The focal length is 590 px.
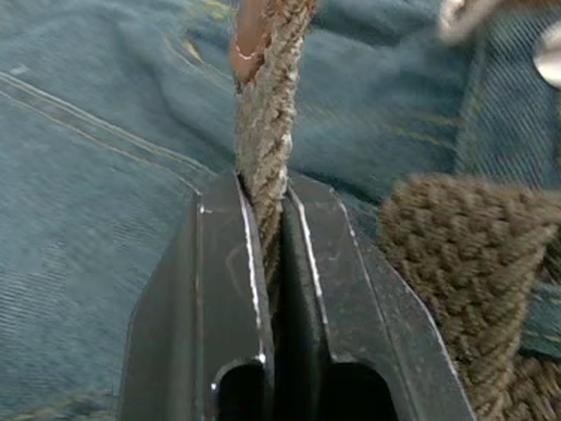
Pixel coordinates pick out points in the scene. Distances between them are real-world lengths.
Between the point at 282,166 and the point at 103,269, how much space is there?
8.7 cm

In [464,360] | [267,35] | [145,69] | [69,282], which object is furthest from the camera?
[145,69]

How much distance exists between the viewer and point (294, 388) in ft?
0.22

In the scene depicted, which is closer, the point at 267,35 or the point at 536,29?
the point at 267,35

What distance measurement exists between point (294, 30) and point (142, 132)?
0.377 ft

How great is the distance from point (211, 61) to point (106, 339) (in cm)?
11.0

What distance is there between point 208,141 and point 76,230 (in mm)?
48

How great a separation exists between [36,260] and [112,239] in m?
0.02

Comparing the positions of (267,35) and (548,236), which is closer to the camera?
(267,35)

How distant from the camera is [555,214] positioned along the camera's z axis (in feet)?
0.38

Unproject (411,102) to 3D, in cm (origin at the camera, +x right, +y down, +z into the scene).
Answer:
(4.0, -3.4, 18.6)

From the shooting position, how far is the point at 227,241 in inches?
2.73

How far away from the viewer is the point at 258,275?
66 millimetres

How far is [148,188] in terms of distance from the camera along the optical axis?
169mm

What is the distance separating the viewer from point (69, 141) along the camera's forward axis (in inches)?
7.23

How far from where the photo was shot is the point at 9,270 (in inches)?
5.91

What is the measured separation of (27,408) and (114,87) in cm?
11.4

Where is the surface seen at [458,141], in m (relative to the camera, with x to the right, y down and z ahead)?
(0.048, -0.019, 0.165)

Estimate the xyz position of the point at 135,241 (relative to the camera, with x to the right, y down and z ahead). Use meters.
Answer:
(-0.039, 0.008, 0.156)

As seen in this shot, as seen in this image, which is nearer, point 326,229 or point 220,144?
point 326,229

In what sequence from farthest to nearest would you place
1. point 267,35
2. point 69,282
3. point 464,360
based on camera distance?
point 69,282 → point 464,360 → point 267,35

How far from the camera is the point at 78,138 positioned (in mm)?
185

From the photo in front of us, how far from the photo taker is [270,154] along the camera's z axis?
7.8 centimetres
